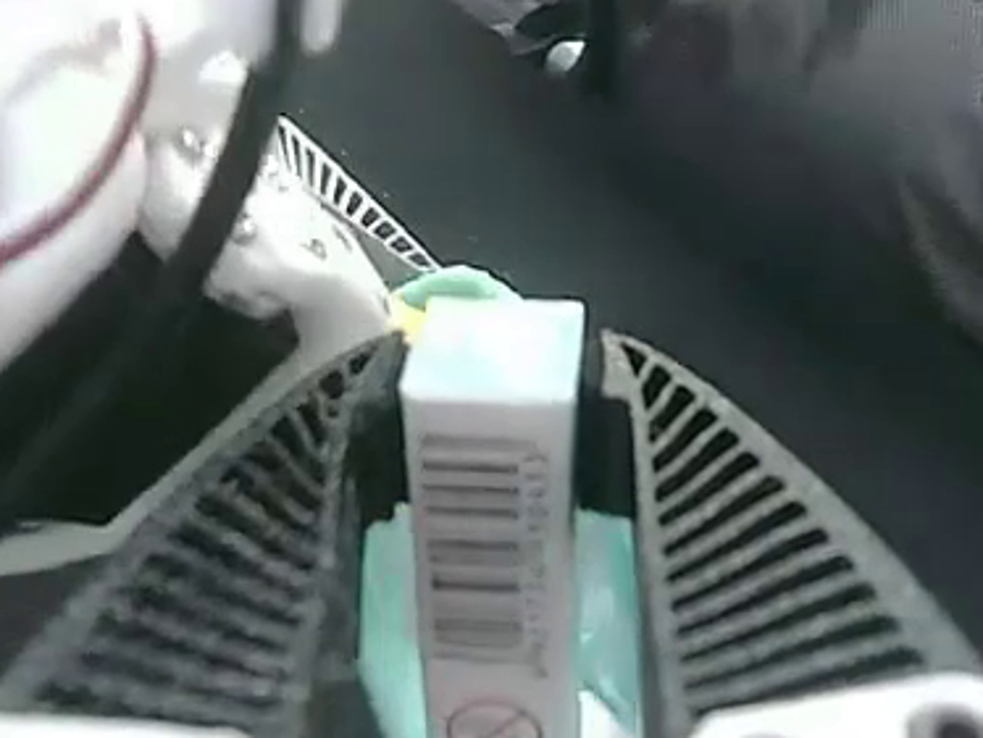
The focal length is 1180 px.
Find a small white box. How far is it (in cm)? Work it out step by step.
Pixel: (490, 563)
Edges: (415, 560), (573, 564)
Apparent size = √((573 − 415)² + (564 − 560)²) = 158 px
Actual size ≈ 1.7 cm
Distance = focal length × actual size / apparent size = 1180 × 1.7 / 158 = 12.7 cm
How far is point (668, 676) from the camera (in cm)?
8.4
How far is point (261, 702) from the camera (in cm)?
8.2
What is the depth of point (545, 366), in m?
0.121
